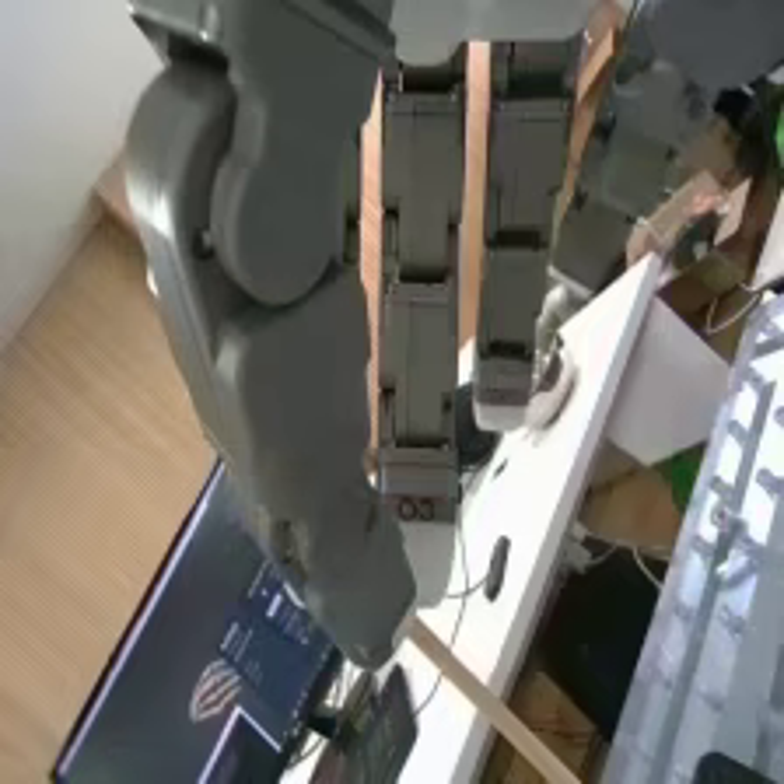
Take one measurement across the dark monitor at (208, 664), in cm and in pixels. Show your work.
Real size ≈ 33.3 cm
Edge pixels: (129, 621), (307, 718)
Apparent size = sqrt((307 - 129)^2 + (718 - 621)^2) = 203 px
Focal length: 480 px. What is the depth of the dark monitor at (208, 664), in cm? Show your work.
Depth = focal length * real size / apparent size = 480 * 33.3 / 203 = 78.7 cm
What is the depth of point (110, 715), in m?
0.794
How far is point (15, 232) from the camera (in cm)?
205.3
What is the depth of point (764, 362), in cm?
24.1
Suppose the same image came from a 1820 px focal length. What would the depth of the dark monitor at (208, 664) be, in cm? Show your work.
Depth = focal length * real size / apparent size = 1820 * 33.3 / 203 = 298.6 cm
